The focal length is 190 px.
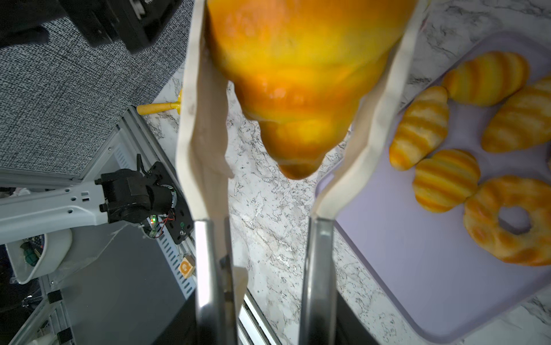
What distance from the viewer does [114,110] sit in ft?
1.852

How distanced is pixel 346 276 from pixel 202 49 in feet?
1.195

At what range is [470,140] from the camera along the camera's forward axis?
29.0cm

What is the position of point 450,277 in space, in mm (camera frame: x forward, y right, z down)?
(274, 261, 148)

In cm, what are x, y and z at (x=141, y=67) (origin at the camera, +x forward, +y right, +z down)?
(54.2, -35.5, -25.7)

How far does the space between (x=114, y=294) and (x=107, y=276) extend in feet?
0.161

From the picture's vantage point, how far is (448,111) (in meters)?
0.282

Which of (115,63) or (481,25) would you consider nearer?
(481,25)

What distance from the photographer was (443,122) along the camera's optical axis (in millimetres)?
277

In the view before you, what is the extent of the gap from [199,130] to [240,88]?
0.026 meters

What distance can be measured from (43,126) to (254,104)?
2.257 ft

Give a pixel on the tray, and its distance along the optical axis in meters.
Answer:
(402, 269), 0.295 meters

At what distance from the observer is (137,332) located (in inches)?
17.70

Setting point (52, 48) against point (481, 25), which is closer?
point (481, 25)

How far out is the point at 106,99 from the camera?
0.535 meters

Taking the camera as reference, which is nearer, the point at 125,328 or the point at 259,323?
the point at 259,323

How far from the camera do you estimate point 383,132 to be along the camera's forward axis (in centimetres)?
6.1

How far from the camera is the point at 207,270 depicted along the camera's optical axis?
64 mm
